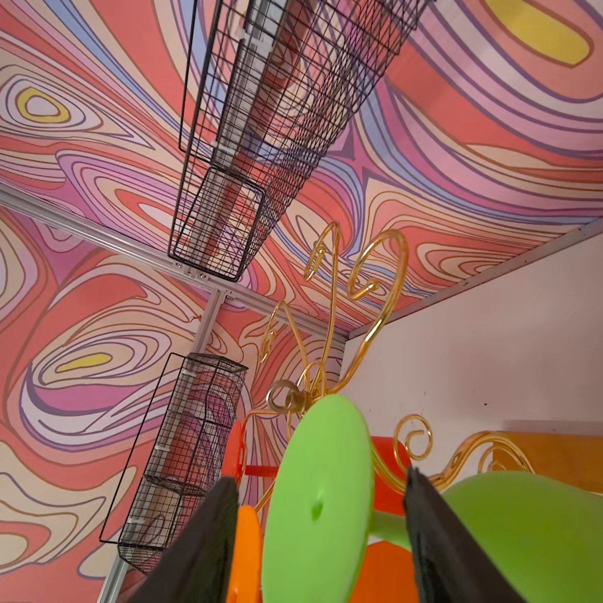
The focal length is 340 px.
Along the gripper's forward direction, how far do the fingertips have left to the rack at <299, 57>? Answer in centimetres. 36.5cm.
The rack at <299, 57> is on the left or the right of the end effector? Left.
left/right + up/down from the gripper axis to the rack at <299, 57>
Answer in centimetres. 2.3cm left and 14.4cm up.
